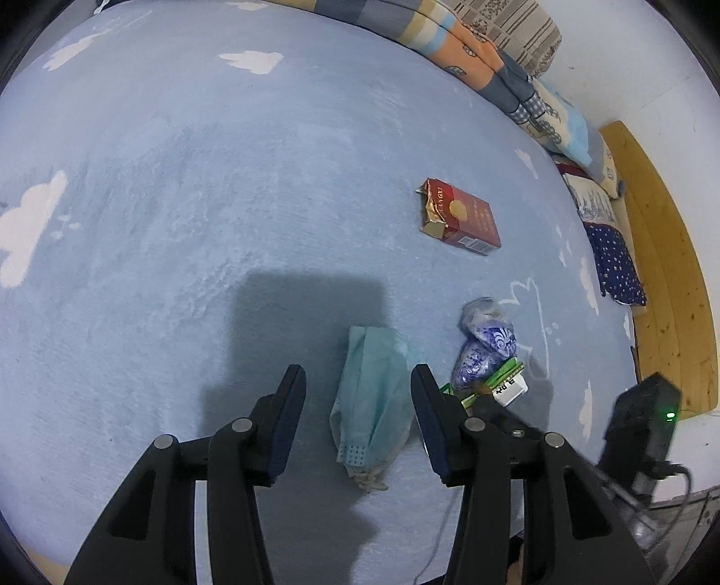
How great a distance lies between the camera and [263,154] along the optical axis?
0.181 m

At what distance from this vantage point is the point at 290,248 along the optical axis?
0.169 m

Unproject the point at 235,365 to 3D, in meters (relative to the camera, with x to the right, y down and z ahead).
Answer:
(-0.066, 0.034, 0.134)

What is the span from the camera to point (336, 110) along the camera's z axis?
0.775 ft

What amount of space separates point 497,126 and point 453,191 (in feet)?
1.533

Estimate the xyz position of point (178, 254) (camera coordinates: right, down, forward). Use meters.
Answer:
(-0.105, -0.027, 0.135)

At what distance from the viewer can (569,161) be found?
2.148 ft

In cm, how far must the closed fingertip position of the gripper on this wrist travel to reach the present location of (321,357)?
3.5

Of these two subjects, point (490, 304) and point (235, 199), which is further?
point (490, 304)

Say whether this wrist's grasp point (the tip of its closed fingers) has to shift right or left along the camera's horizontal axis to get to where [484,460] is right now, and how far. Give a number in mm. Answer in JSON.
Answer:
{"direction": "right", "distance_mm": 34}

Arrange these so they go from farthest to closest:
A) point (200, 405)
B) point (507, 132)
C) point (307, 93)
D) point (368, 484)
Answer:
point (507, 132) > point (307, 93) > point (368, 484) > point (200, 405)

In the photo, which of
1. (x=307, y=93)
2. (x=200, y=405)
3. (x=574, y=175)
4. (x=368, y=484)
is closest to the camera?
(x=200, y=405)

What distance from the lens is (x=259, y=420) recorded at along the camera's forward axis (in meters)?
0.075

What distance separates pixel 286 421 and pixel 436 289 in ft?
0.550

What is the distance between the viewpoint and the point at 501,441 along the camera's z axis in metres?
0.065

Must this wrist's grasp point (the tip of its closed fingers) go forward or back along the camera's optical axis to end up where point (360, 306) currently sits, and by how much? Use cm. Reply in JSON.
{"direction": "forward", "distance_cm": 5.0}

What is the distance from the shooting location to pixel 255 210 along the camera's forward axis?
16.5 centimetres

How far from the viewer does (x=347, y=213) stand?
0.650 ft

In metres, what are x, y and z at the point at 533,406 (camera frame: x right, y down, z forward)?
(0.189, 0.115, 0.243)

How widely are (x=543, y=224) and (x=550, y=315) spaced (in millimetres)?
197

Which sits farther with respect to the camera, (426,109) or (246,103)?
(426,109)

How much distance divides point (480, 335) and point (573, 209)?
74.9cm

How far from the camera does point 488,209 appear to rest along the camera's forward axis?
253mm

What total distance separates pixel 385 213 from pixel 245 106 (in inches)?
6.41

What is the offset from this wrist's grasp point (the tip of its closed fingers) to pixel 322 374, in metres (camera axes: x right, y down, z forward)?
(-0.021, 0.007, 0.024)

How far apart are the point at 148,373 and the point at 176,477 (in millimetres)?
86

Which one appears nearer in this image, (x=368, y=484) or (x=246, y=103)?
(x=368, y=484)
